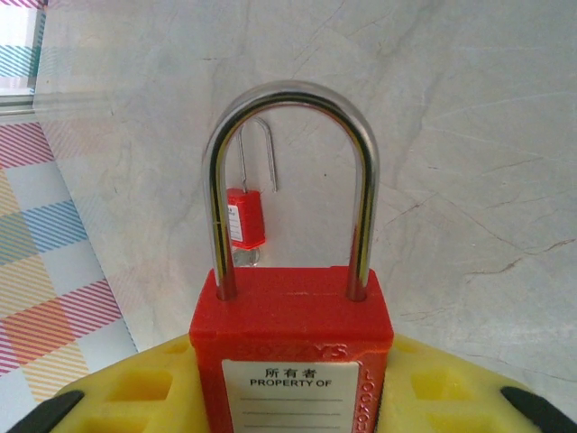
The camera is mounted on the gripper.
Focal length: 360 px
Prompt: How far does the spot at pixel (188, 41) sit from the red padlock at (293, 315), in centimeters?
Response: 28.9 cm

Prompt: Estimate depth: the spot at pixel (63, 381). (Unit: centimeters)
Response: 62.3 cm

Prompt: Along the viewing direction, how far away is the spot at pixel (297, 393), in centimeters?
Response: 7.4 cm

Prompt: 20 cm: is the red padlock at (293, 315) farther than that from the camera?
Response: no

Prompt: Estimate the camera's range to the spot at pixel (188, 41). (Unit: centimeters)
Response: 29.3 cm

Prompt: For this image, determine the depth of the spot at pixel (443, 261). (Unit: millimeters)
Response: 196 mm

